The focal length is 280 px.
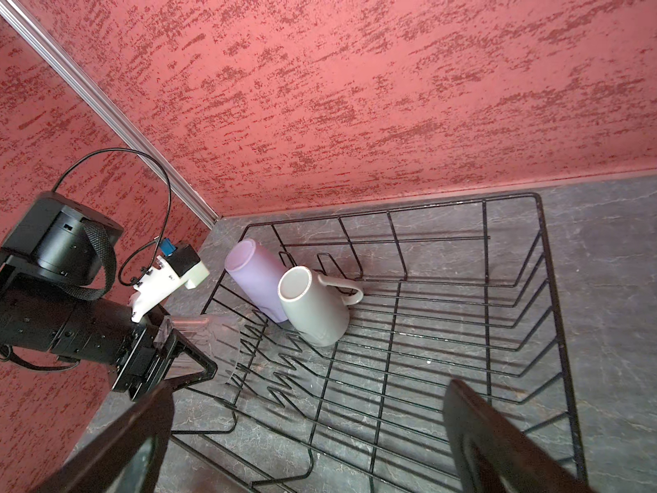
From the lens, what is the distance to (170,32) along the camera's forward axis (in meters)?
0.449

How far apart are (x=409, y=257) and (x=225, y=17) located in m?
0.459

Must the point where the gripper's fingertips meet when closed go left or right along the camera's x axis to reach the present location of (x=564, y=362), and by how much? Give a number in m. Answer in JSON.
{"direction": "right", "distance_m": 0.184}

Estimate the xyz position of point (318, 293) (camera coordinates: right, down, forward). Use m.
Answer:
(-0.014, 0.057, 0.364)

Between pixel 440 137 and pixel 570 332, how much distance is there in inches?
11.89

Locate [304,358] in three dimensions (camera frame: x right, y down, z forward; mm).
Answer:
(-41, 168, 447)

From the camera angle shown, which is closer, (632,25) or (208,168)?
(632,25)

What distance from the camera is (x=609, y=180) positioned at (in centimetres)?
42.0

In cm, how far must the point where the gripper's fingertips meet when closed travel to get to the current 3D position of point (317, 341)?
31.9

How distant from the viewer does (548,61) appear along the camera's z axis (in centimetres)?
35.7

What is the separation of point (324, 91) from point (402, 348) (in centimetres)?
39.2

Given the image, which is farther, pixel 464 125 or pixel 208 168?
pixel 208 168

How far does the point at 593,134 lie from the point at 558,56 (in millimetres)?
127

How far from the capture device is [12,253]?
0.201 meters

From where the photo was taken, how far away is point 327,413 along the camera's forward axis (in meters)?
0.385

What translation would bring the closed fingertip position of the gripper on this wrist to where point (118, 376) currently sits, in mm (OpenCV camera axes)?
(-192, 67, 152)

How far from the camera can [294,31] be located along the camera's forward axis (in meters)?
0.398

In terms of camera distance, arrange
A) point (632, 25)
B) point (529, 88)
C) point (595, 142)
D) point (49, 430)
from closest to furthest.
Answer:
point (632, 25) < point (529, 88) < point (595, 142) < point (49, 430)

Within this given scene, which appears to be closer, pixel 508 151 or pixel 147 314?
pixel 147 314

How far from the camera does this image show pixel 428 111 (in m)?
0.440

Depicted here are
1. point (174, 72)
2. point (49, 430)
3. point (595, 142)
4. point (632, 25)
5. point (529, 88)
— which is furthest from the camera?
point (49, 430)

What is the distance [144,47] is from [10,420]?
73.3 centimetres

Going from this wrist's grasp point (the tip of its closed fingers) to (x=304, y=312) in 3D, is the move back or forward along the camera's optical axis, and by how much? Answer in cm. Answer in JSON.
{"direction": "forward", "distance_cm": 26.4}

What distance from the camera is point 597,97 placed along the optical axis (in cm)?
37.5

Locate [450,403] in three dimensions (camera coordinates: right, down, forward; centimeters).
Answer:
(4.0, 4.8, 9.6)

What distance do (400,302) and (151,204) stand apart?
2.305 ft

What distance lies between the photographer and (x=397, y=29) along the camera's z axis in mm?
367
